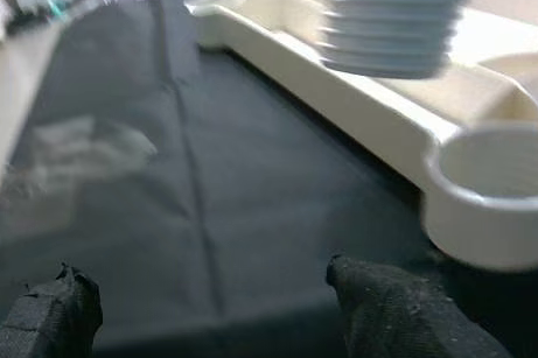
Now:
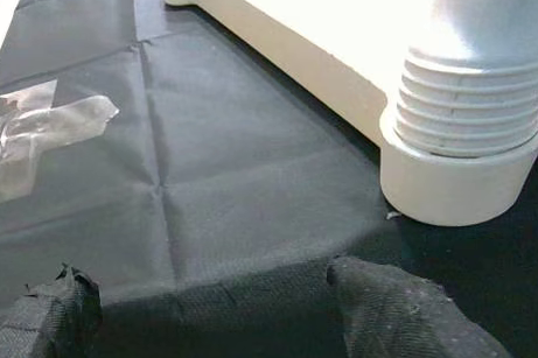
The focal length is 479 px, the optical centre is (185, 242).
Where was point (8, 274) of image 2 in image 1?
hidden
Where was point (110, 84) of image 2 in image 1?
[146, 122]
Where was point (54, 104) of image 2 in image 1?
[91, 140]
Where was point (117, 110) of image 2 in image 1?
[153, 146]
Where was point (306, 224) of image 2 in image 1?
hidden
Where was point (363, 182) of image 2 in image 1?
[405, 224]
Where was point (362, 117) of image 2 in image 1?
[402, 159]
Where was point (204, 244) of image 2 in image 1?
[245, 281]
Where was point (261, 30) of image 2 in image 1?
[297, 74]
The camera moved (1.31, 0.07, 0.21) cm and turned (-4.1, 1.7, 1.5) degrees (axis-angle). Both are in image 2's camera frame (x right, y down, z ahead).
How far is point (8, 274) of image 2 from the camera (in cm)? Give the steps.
In image 1: hidden, so can't triangulate
Depth ≈ 24.8 cm
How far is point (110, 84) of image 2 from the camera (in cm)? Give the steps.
In image 1: (146, 122)
Lens distortion: small
Corrected for the turn = (146, 122) rotated by (4.1, -1.7, -1.5) degrees = (127, 86)
Disparity in x = 127 - 110 = 17 px
Pixels from centre = 127 - 185 = -58 px
Depth = (focal length * move right - pixels from centre * move ahead) / disparity = (479 * 1.31 - (-58) * 0.21) / 17 = (627.49 - (-12.18)) / 17 = 639.67 / 17 = 37.6 cm
